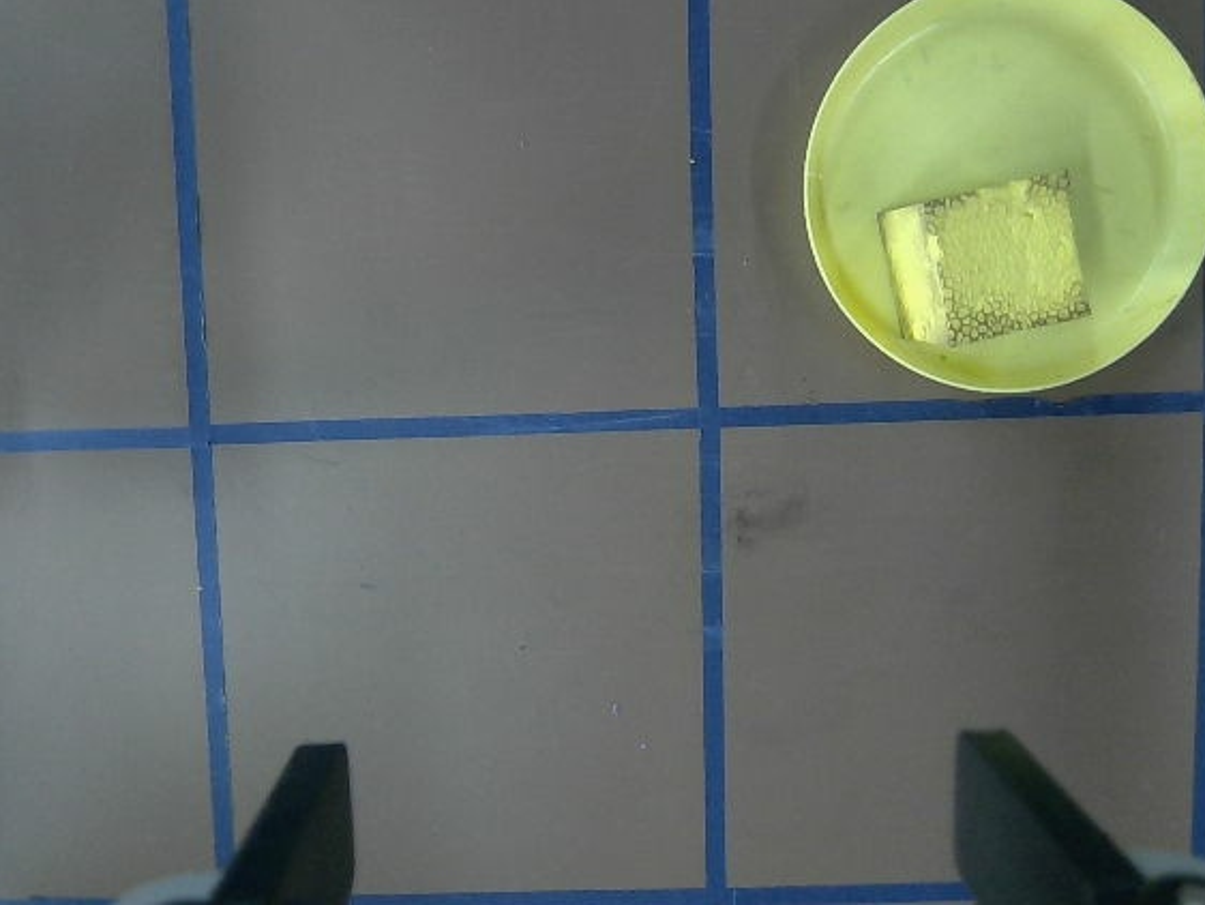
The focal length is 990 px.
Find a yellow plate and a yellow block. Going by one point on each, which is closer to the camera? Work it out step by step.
Yellow plate: at (888, 112), depth ≈ 45.2 cm
Yellow block: at (987, 258), depth ≈ 39.7 cm
Compare the depths: 39.7 < 45.2
Closer to the camera: yellow block
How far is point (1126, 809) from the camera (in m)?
0.480
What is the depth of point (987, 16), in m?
0.446
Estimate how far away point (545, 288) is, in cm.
46.4
